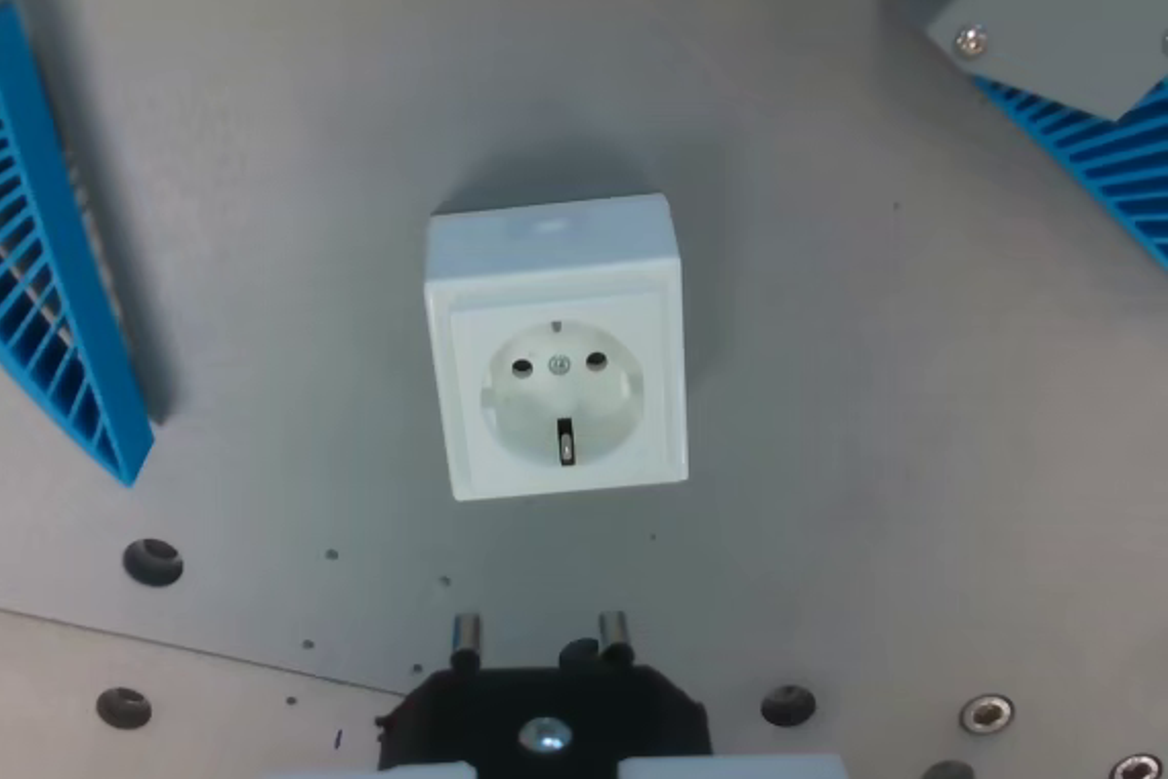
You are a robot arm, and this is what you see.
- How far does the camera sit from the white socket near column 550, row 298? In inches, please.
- 11.3 in.
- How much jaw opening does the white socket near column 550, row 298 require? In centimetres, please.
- 5.9 cm.
